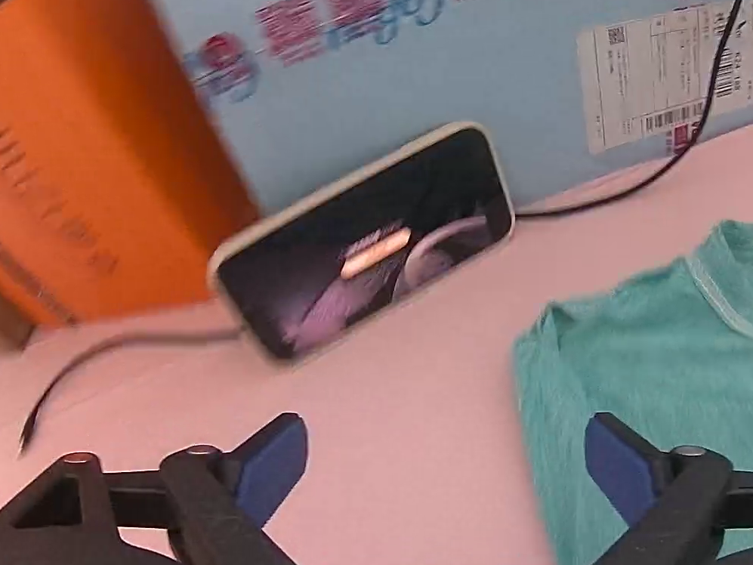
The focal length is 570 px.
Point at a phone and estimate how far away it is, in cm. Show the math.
Location: (316, 269)
Edge pixels: (236, 312), (501, 173)
Size in the image = sqrt((501 - 236)^2 + (312 - 173)^2) = 299 px
True size ≈ 14.8 cm
Depth = focal length * true size / size in the image = 570 * 14.8 / 299 = 28.2 cm
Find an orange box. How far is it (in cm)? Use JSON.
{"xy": [43, 125], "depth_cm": 21.7}
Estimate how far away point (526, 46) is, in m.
0.253
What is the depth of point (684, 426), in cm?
20.1
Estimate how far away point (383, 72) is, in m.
0.242
